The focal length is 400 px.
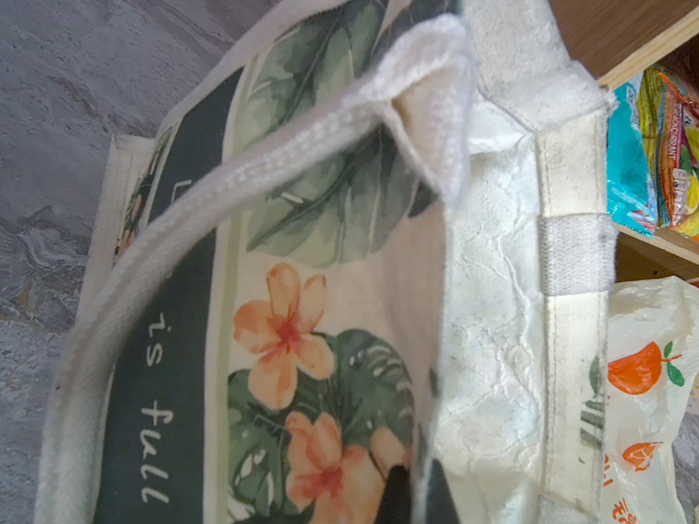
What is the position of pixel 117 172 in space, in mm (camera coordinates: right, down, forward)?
(-154, -58, 304)

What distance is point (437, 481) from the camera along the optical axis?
8.4cm

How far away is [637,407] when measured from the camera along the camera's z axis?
1.217 ft

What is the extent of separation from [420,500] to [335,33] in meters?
0.13

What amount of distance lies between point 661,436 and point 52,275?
53.4 centimetres

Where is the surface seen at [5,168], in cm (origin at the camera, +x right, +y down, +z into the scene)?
(-20.7, -5.5, 28.5)

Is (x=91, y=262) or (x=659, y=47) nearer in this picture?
(x=659, y=47)

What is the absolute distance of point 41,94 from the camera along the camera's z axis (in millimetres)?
305

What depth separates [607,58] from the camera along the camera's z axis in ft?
0.50

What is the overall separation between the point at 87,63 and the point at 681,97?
1.591ft

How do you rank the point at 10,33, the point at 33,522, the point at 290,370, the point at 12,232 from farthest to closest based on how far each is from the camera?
1. the point at 10,33
2. the point at 12,232
3. the point at 33,522
4. the point at 290,370

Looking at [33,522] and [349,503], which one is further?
[33,522]

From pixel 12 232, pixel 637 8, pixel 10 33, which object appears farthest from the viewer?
pixel 10 33

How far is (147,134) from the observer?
325mm

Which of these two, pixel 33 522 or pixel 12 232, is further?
pixel 12 232

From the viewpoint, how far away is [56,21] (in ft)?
1.06

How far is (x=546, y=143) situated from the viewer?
129 millimetres

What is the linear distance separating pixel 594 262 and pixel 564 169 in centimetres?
3.5

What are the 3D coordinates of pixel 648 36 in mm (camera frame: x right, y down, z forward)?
(116, -82, 138)

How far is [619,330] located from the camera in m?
0.34

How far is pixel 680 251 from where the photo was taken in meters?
0.31

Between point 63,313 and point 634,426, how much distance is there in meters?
0.49

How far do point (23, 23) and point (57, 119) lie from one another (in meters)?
0.07
